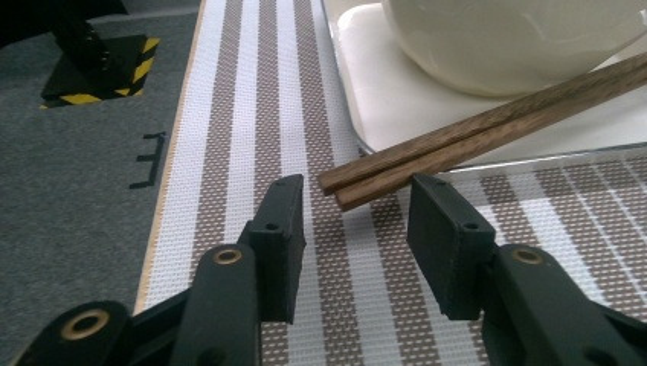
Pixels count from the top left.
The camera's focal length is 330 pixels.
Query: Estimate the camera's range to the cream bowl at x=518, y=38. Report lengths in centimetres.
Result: 10.8 cm
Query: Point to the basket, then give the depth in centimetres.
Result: not found
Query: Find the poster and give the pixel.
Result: no poster in this image
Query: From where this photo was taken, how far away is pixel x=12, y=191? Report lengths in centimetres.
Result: 90.8 cm
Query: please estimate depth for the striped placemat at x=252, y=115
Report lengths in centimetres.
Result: 16.0 cm
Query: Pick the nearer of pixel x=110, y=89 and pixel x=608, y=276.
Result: pixel x=608, y=276
